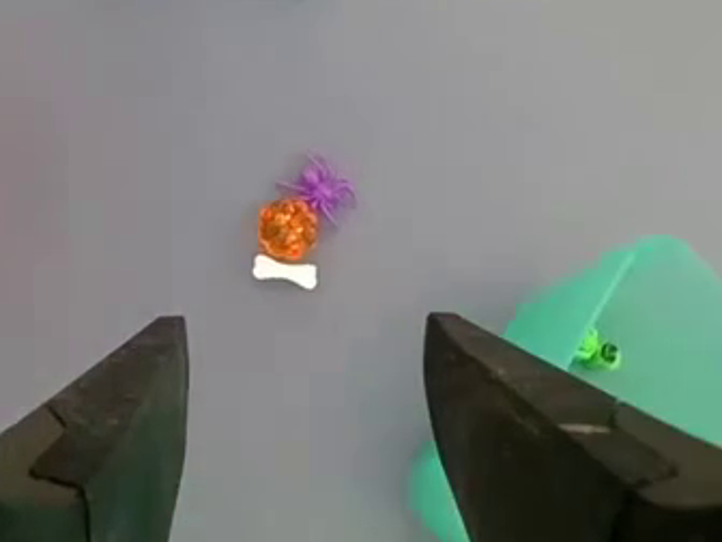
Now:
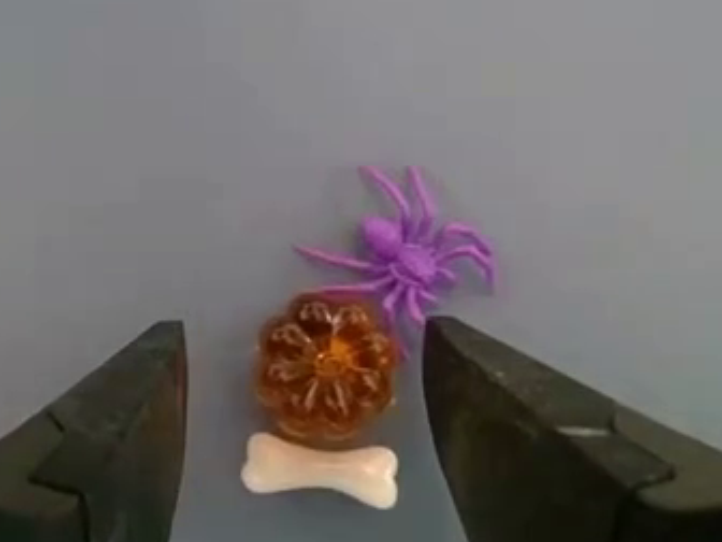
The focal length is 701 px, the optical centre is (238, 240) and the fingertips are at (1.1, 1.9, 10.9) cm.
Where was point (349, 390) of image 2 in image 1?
[297, 238]
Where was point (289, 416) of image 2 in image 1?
[272, 246]
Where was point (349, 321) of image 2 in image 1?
[298, 208]
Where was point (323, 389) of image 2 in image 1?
[288, 234]
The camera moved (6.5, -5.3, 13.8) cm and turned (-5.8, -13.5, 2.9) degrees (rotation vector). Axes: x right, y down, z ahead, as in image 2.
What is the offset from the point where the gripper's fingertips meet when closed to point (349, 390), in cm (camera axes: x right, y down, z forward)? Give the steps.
In image 1: (297, 238)
Lens distortion: small
With the camera's turn undone = (297, 238) rotated by (5.8, 13.5, -2.9) degrees = (469, 157)
Parallax in y = 157 - 390 = -233 px
Pixels from centre = 157 - 240 = -83 px
Depth = (focal length × move down - pixels from centre × move ahead) / parallax = (701 × (-5.3) - (-83) × 13.8) / (-233) = (-3715.3 - (-1145.4)) / (-233) = -2569.9 / (-233) = 11.0 cm
Right of the camera = (x - centre x) × depth / focal length = (349 - 238) × 11.0 / 701 = 1.7 cm
Down from the camera = (y - centre y) × depth / focal length = (390 - 240) × 11.0 / 701 = 2.4 cm
From the fingertips = (right, down, depth) - fingertips = (1.7, 2.4, 11.0) - (1.1, 1.9, 10.9) = (0.6, 0.5, 0.1) cm
Would closing now pinch that exact spot? yes
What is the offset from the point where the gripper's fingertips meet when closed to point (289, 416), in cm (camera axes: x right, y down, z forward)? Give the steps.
In image 1: (272, 246)
Lens distortion: small
With the camera's turn undone = (272, 246) rotated by (5.8, 13.5, -2.9) degrees = (442, 167)
Parallax in y = 167 - 416 = -249 px
Pixels from centre = 167 - 240 = -73 px
Depth = (focal length × move down - pixels from centre × move ahead) / parallax = (701 × (-5.3) - (-73) × 13.8) / (-249) = (-3715.3 - (-1007.4)) / (-249) = -2707.9 / (-249) = 10.9 cm
Right of the camera = (x - centre x) × depth / focal length = (289 - 238) × 10.9 / 701 = 0.8 cm
Down from the camera = (y - centre y) × depth / focal length = (416 - 240) × 10.9 / 701 = 2.7 cm
From the fingertips = (right, down, depth) - fingertips = (0.8, 2.7, 10.9) - (1.1, 1.9, 10.9) = (-0.3, 0.8, 0.0) cm
Would closing now pinch that exact spot? yes
